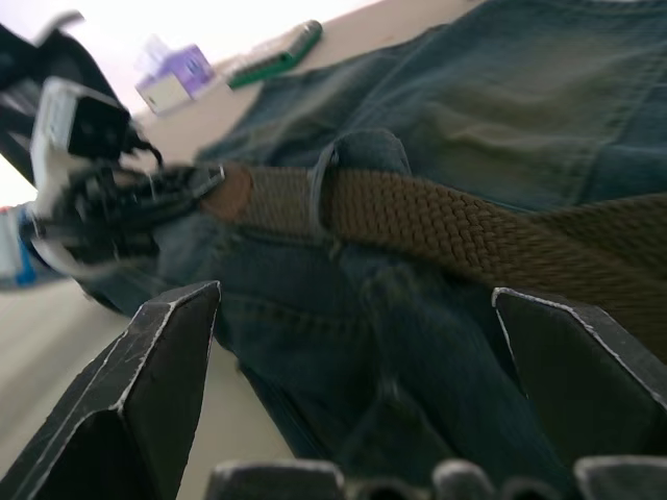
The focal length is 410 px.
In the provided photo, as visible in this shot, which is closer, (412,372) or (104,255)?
(412,372)

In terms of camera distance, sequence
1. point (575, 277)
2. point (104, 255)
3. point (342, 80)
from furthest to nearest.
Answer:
point (342, 80) > point (104, 255) > point (575, 277)

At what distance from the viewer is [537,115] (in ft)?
0.792

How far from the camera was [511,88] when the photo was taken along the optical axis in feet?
0.874

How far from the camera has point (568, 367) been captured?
75 mm

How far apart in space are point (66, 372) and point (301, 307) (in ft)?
0.766

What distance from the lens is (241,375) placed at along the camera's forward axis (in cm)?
22.3

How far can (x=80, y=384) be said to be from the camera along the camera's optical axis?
0.203 feet

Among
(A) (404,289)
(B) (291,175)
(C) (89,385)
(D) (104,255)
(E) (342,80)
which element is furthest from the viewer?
(E) (342,80)

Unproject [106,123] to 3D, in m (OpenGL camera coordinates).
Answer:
(-0.143, 0.078, -0.257)

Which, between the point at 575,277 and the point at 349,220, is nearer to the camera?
the point at 575,277

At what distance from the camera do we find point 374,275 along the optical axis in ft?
0.505

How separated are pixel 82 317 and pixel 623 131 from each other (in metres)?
0.411

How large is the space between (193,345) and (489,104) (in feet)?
0.807

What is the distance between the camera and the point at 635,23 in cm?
26.6

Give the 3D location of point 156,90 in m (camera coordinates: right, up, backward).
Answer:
(-0.328, 0.291, -0.755)

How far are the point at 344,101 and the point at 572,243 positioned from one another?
283 mm

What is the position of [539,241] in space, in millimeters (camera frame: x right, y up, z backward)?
(64, 2, -128)

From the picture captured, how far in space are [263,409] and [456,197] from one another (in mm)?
138

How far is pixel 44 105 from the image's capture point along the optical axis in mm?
243

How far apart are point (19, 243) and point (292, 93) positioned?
1.129 feet

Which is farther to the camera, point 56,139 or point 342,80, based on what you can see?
point 342,80

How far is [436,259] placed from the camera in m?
0.129
